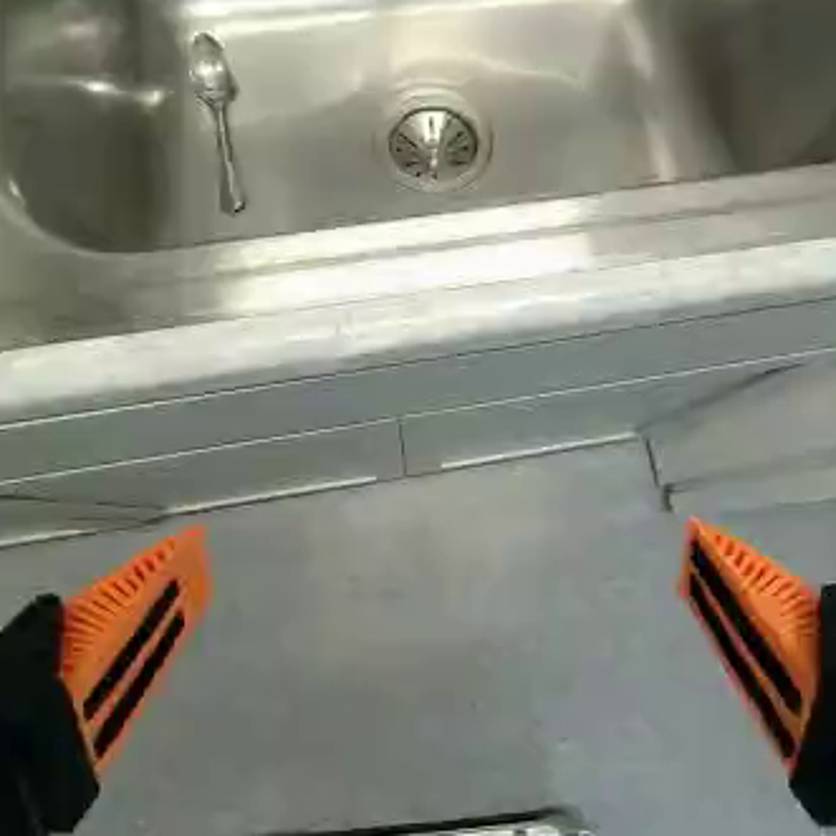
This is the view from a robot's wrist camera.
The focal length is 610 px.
[request] After releasing the round drain at [435, 145], which way in the camera image should the wrist move to get to the small metal spoon at [210, 71], right or left?
[reply] left
[request] After swapping the round drain at [435, 145] with the small metal spoon at [210, 71], is the round drain at [435, 145] on the left or right side of the small metal spoon at [210, 71], as seen by the camera?
[reply] left
